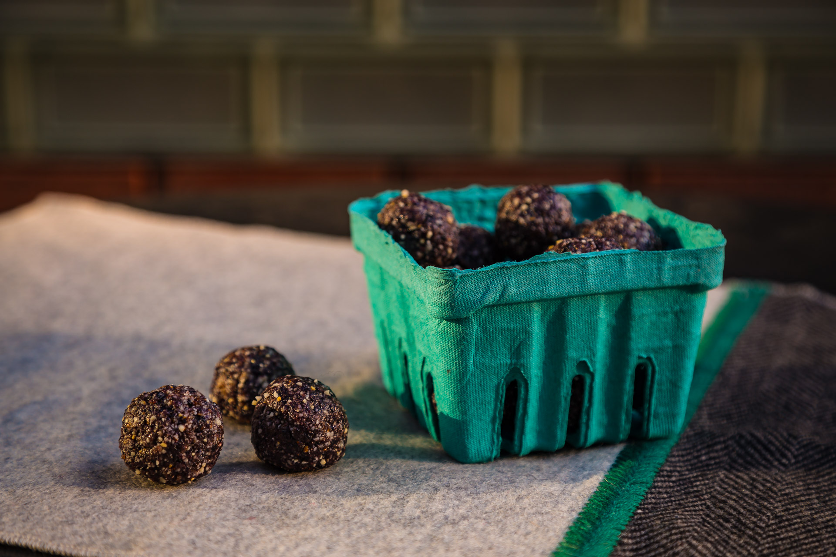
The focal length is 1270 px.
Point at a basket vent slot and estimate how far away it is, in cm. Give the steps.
Position in the image: (641, 397)
Edge pixels: (638, 437), (645, 359)
Apparent span = sqrt((645 - 638)^2 + (437 - 359)^2) = 78 px
True span: about 2.9 cm
Distance from the camera = focal length * true span / apparent span = 1270 * 2.9 / 78 = 47.2 cm
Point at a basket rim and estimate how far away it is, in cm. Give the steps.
Position in the image: (546, 265)
Edge pixels: (355, 248), (723, 258)
Apparent span = sqrt((723 - 355)^2 + (258 - 248)^2) = 368 px
True span: about 12.8 cm
Distance from the camera = focal length * true span / apparent span = 1270 * 12.8 / 368 = 44.2 cm
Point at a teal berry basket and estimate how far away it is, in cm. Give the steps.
Position in the image: (543, 329)
Edge pixels: (375, 332), (700, 322)
Apparent span = sqrt((700 - 375)^2 + (332 - 322)^2) = 325 px
True span: about 11.6 cm
Distance from the camera = focal length * true span / apparent span = 1270 * 11.6 / 325 = 45.3 cm
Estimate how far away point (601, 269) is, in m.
0.437
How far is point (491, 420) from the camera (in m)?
0.450
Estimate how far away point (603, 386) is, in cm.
45.9
